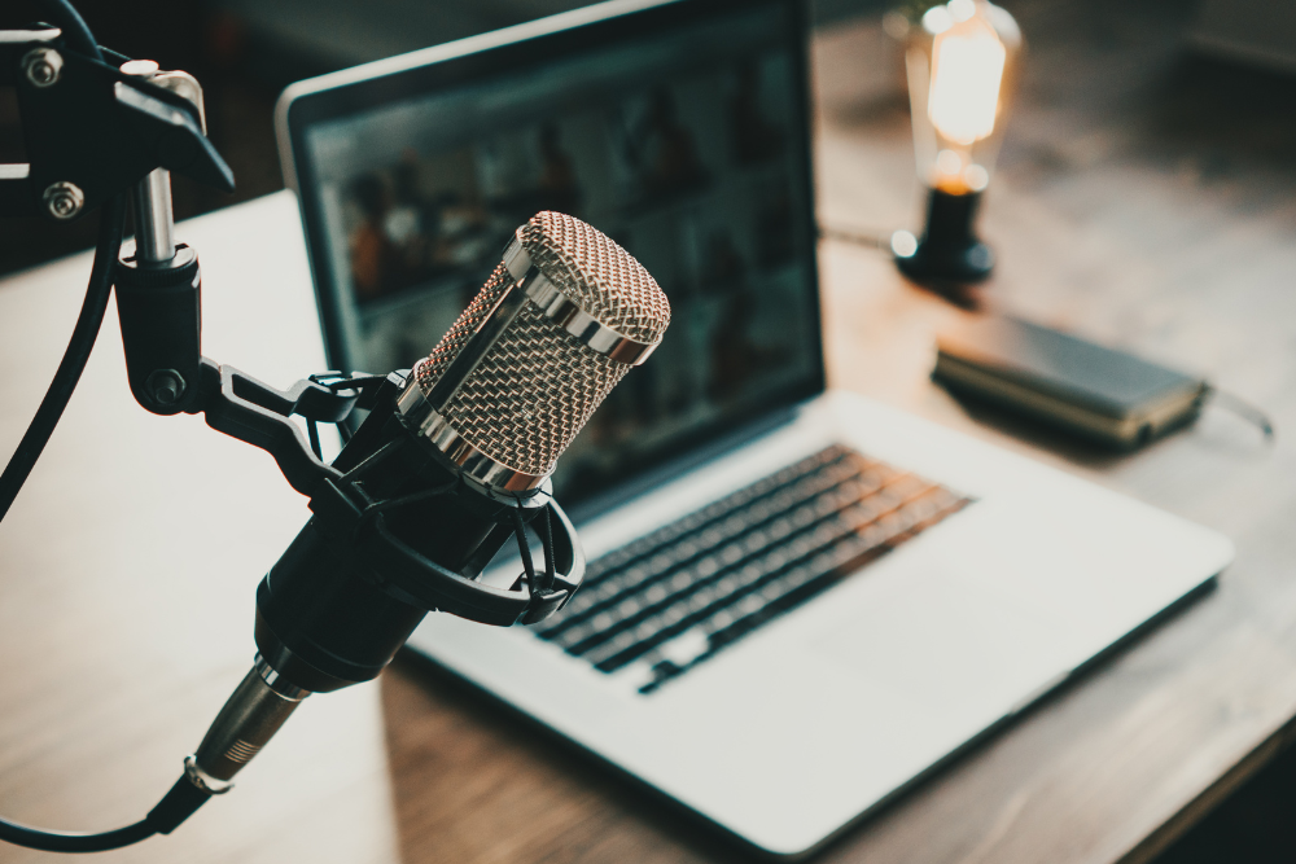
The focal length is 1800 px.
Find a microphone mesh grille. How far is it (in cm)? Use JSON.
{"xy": [542, 350], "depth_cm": 47.9}
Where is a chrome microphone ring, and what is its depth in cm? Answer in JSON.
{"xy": [570, 310], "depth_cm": 47.0}
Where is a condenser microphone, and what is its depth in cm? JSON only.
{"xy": [446, 481], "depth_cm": 49.5}
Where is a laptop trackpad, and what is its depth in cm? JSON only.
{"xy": [946, 645], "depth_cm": 78.9}
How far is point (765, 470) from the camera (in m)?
0.95
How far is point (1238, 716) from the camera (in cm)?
76.3
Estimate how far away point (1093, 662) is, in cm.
78.4
